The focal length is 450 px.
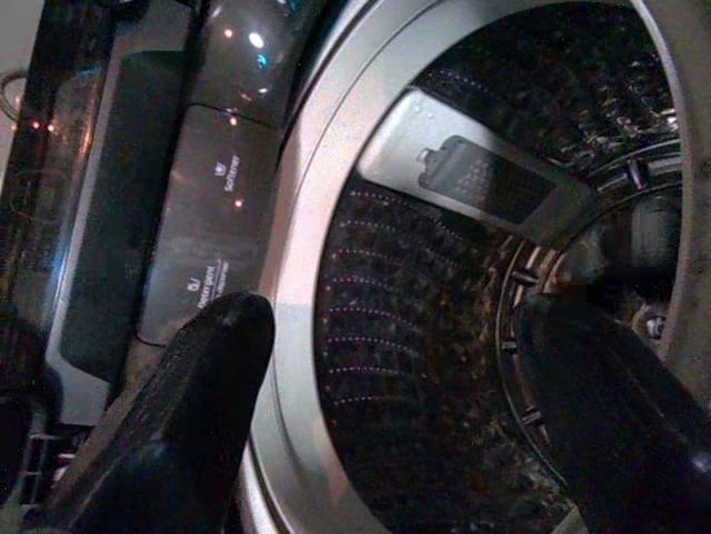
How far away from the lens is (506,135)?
0.497 meters

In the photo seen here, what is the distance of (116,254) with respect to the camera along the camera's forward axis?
0.968ft

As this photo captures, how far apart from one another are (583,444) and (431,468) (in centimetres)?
43.2

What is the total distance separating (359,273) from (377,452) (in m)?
0.196

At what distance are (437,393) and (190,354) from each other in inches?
22.13

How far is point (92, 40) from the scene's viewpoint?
0.278 metres

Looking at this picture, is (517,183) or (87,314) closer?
(87,314)

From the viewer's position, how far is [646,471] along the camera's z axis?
61mm

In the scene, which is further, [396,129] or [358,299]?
[358,299]

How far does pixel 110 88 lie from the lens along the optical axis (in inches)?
11.25

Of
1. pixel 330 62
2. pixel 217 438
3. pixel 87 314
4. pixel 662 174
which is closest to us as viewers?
pixel 217 438

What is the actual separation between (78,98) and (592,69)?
0.449m

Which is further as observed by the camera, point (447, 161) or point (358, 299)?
point (358, 299)

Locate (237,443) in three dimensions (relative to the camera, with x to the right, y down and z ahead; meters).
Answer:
(-0.022, 0.031, 0.081)

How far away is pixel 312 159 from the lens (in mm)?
399

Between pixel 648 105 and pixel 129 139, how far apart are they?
50.4 centimetres

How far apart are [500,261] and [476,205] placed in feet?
0.531

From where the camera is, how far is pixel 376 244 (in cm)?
53.7

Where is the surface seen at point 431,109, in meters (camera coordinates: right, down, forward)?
(0.064, -0.142, 0.397)

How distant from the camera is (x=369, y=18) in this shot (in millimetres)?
347

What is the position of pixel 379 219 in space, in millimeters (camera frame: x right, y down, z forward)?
(23, -58, 516)

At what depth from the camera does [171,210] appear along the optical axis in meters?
0.313

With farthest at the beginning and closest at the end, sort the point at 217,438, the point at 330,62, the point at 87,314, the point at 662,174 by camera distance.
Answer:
1. the point at 662,174
2. the point at 330,62
3. the point at 87,314
4. the point at 217,438
